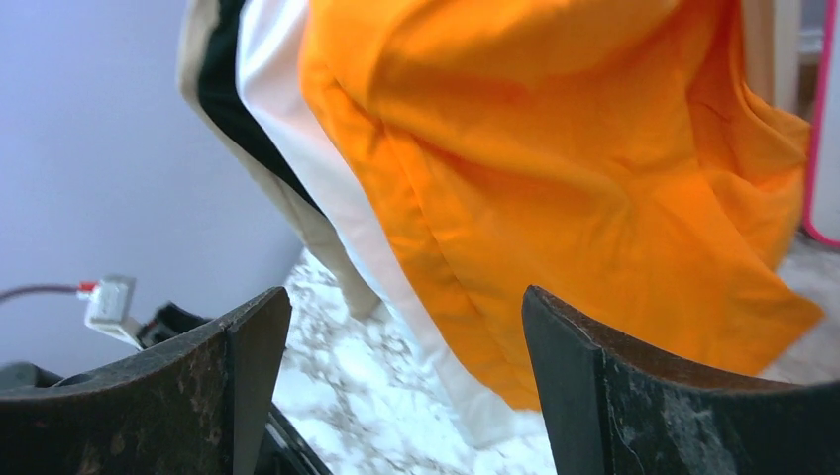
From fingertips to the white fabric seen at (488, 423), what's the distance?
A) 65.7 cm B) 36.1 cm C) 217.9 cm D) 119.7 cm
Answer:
B) 36.1 cm
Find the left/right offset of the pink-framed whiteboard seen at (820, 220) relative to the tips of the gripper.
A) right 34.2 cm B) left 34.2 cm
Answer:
A) right 34.2 cm
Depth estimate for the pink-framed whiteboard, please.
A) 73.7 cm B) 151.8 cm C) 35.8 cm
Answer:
C) 35.8 cm
